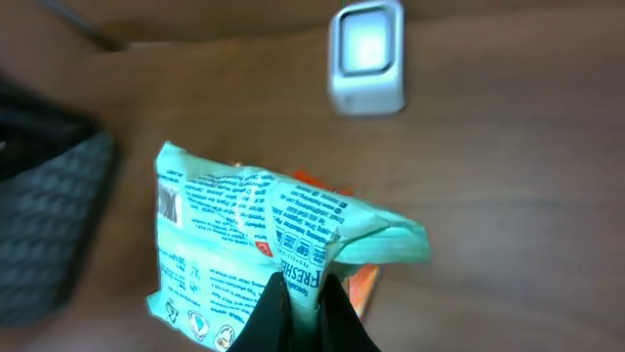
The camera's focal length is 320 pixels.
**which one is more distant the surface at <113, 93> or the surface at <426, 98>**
the surface at <113, 93>

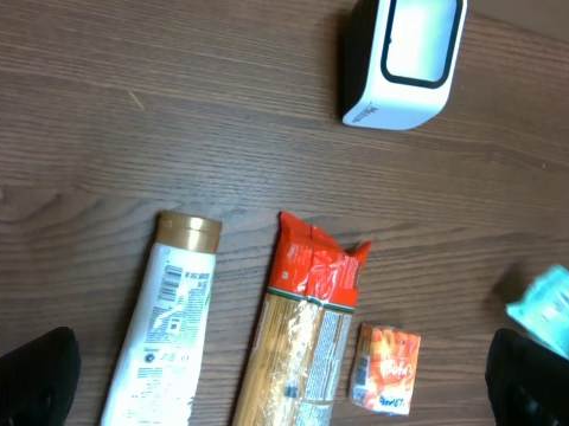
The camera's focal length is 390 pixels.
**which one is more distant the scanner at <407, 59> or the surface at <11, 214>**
the scanner at <407, 59>

